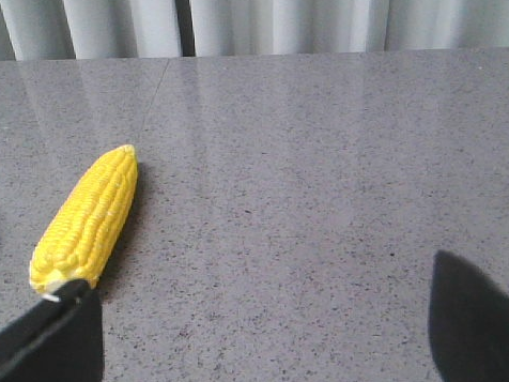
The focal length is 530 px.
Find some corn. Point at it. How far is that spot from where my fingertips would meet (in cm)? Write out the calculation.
Where the fingertips would meet: pixel (272, 312), depth ~ 11.7 cm
Corn: pixel (75, 245), depth ~ 36.0 cm
Forward = object depth - fingertip depth = 36.0 - 11.7 = 24.3 cm
Right of the fingertips ~ -12.8 cm
Down from the fingertips ~ 2.1 cm
Distance = sqrt(forward**2 + right**2 + down**2) = sqrt(24.3**2 + (-12.8)**2 + 2.1**2) = 27.5 cm
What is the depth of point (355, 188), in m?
0.481
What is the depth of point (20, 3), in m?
0.728
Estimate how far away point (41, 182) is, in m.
0.505
